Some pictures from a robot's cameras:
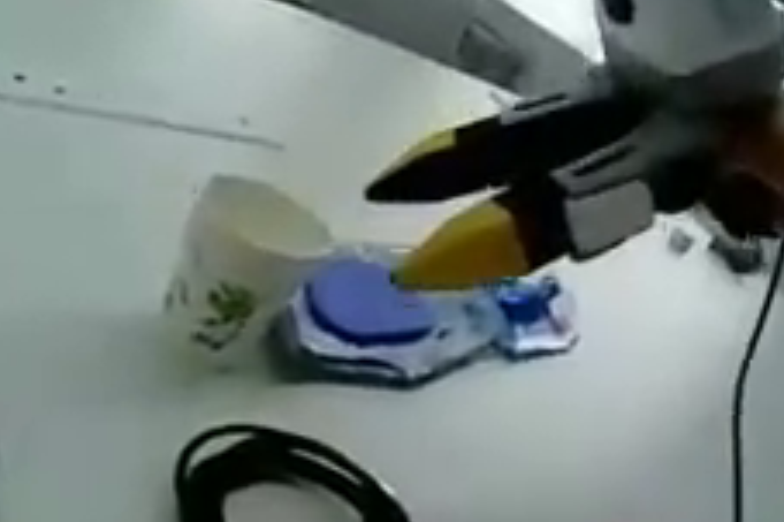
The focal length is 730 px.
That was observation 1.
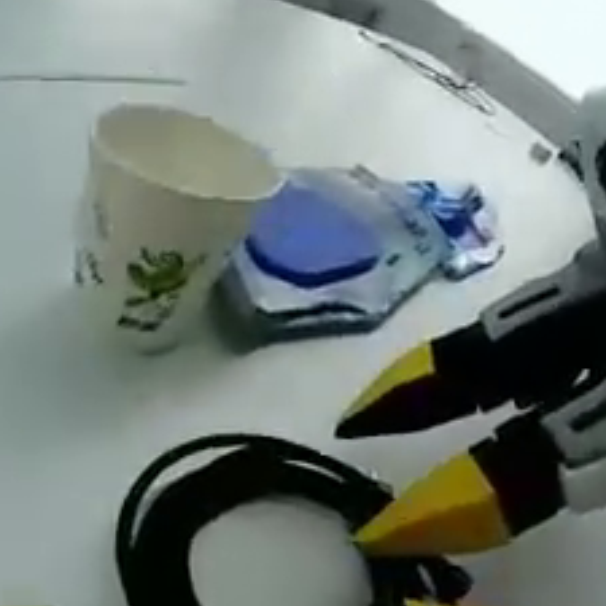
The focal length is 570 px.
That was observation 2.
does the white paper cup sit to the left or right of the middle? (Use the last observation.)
Left
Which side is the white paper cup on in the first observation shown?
Left
